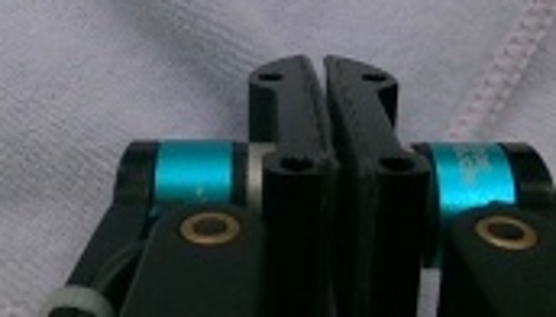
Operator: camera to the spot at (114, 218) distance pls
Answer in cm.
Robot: 8.0 centimeters
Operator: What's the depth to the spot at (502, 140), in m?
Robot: 0.118 meters
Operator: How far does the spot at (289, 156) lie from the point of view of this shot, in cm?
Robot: 8.2 centimeters
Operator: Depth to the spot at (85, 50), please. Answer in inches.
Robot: 4.2 inches
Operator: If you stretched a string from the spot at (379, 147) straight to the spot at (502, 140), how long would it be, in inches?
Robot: 1.7 inches
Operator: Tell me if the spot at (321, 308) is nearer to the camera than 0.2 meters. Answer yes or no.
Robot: yes
